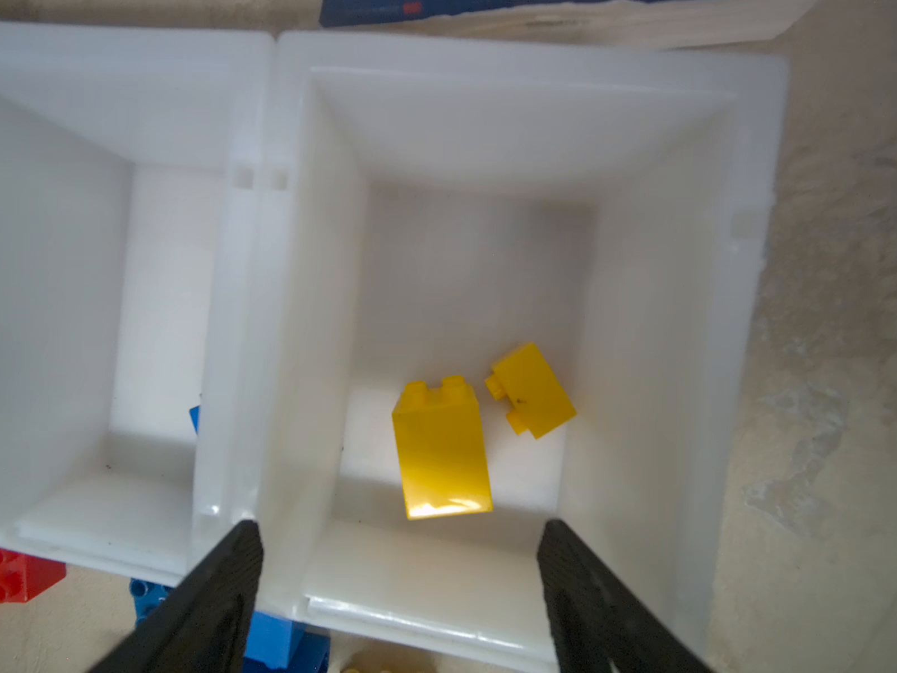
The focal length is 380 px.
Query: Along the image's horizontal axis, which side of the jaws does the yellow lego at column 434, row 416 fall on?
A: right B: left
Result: A
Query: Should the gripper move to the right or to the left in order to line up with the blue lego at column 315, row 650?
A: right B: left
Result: B
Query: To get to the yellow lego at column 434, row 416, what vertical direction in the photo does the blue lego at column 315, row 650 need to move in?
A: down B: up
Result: B
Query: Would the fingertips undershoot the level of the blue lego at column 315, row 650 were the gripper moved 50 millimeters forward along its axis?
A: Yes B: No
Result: B
